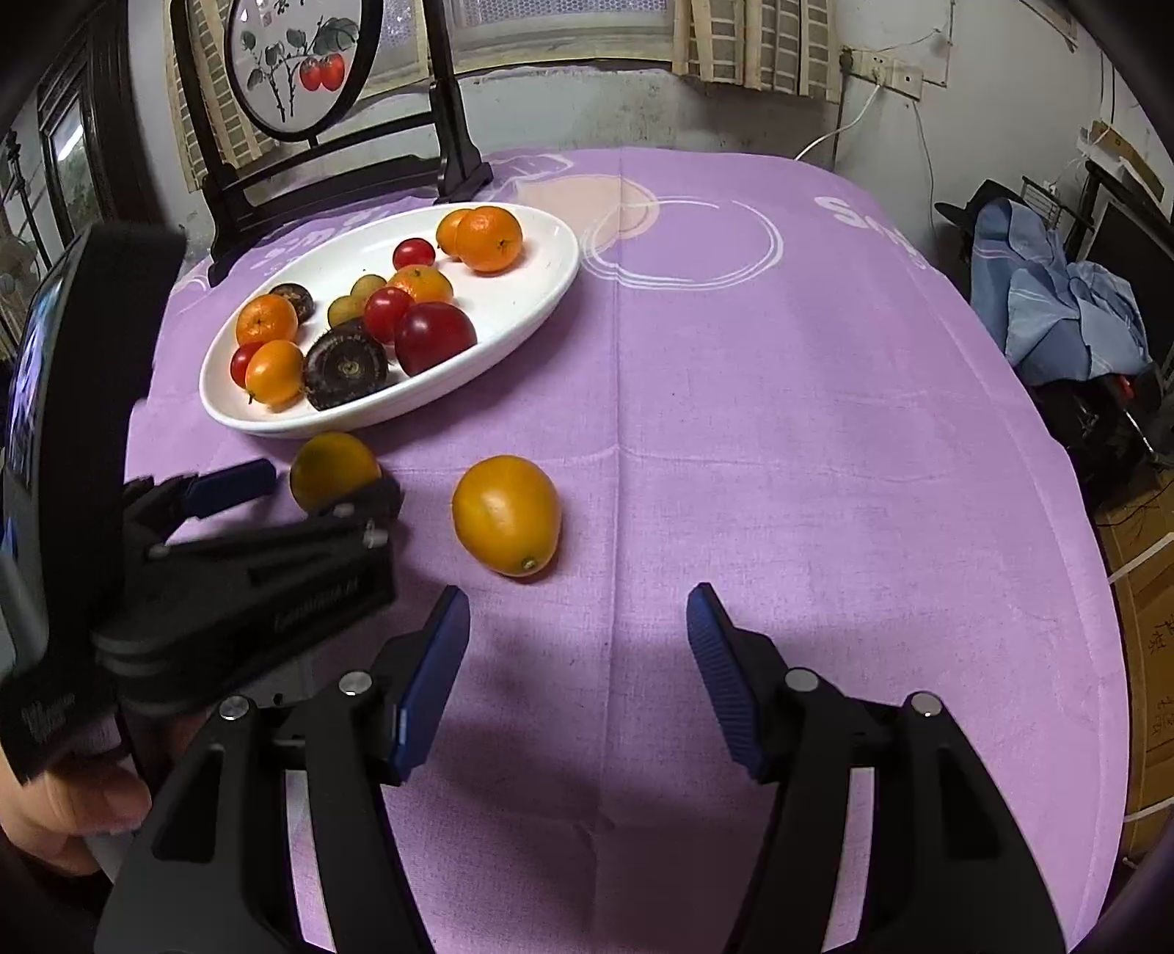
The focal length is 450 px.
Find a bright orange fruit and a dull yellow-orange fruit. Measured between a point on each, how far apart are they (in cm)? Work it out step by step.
Bright orange fruit: pixel (507, 514), depth ≈ 13.9 cm
Dull yellow-orange fruit: pixel (334, 468), depth ≈ 15.7 cm
Difference across the image ≈ 7.4 cm
Depth difference = 15.7 - 13.9 = 1.8 cm
Distance = √(difference across the image² + depth difference²) = √(7.4² + 1.8²) = 7.6 cm
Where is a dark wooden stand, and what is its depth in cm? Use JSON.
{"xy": [460, 157], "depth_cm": 35.7}
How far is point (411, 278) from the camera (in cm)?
22.0
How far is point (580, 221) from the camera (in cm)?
31.2
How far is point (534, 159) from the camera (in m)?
0.430
